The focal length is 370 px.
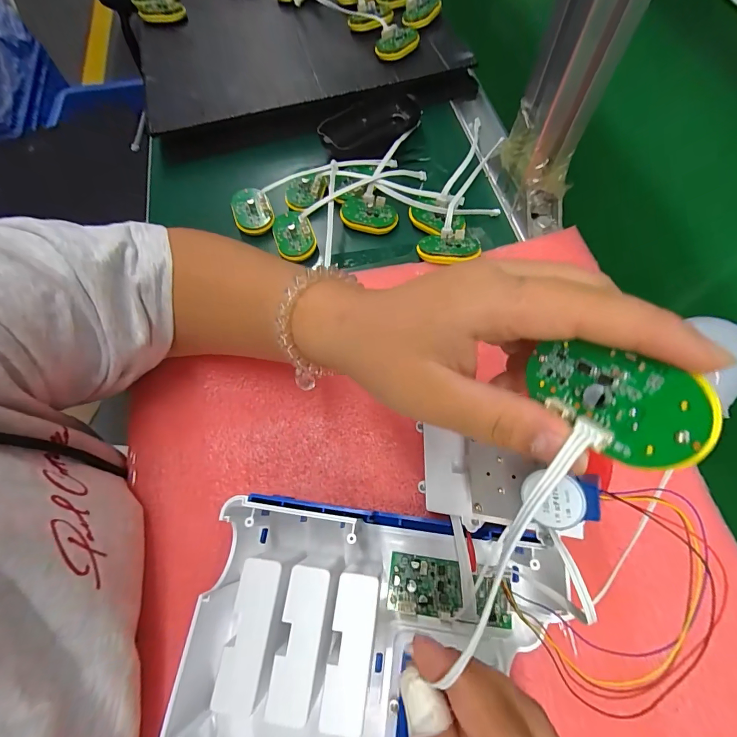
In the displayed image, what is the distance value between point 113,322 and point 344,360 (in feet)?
0.49

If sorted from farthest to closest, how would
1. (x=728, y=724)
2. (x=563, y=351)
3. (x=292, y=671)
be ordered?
1. (x=728, y=724)
2. (x=292, y=671)
3. (x=563, y=351)

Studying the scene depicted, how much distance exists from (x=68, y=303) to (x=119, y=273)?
1.21 inches

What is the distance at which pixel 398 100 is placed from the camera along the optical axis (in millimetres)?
393

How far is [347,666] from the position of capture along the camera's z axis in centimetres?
16.9

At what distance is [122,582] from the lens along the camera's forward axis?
8.28 inches

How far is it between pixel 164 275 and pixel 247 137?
0.839 ft

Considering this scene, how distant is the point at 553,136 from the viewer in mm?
280

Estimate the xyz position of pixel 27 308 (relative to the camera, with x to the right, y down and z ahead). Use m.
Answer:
(-0.171, -0.030, 0.191)

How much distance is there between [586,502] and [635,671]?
0.499 feet

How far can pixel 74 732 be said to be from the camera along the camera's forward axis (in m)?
0.17

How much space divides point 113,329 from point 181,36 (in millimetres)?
446

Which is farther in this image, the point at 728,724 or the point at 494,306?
the point at 728,724

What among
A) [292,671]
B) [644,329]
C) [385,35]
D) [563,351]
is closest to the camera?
[644,329]

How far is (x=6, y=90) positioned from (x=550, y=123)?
1.58 metres

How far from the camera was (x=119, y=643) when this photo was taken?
0.20m

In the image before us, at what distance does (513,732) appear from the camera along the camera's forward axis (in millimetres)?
126

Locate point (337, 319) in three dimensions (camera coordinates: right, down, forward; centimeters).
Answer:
(-1.3, -2.2, 16.7)

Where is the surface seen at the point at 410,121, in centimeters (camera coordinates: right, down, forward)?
(4.5, -26.4, 38.5)

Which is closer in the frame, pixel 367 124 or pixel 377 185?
pixel 377 185

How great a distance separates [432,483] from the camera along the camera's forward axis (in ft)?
0.71

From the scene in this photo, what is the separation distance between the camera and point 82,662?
0.18 meters
